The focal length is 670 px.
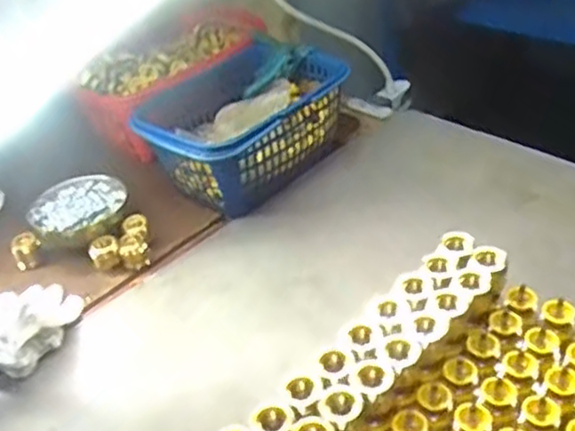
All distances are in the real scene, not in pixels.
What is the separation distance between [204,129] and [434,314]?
40.4 cm

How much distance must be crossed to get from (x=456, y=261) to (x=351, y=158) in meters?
0.276

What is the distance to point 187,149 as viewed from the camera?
0.742 meters

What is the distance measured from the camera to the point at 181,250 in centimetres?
75.4

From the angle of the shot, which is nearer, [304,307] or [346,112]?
[304,307]

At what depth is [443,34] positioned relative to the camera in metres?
1.375

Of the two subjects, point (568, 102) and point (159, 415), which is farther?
point (568, 102)

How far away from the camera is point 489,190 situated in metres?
0.759

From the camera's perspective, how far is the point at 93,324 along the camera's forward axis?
65.7 cm

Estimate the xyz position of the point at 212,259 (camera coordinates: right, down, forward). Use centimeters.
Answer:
(-7.8, 4.5, 70.2)

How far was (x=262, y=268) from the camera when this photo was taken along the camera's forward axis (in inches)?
26.53

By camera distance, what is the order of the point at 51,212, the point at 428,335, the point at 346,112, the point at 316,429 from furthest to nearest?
the point at 346,112
the point at 51,212
the point at 428,335
the point at 316,429

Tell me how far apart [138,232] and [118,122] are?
164 mm

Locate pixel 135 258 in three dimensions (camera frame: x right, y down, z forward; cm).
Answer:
(-16.5, 4.6, 73.0)

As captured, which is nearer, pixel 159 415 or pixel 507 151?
pixel 159 415

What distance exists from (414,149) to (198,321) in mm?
370

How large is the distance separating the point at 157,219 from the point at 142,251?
0.072m

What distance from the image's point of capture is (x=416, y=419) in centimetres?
48.1

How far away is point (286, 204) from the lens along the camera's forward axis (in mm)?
734

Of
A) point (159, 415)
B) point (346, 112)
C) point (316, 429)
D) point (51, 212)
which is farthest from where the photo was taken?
point (346, 112)

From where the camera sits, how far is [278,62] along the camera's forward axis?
34.19 inches

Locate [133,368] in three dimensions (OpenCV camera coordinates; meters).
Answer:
(-0.141, 0.140, 0.617)

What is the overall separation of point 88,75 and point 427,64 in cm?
82.6
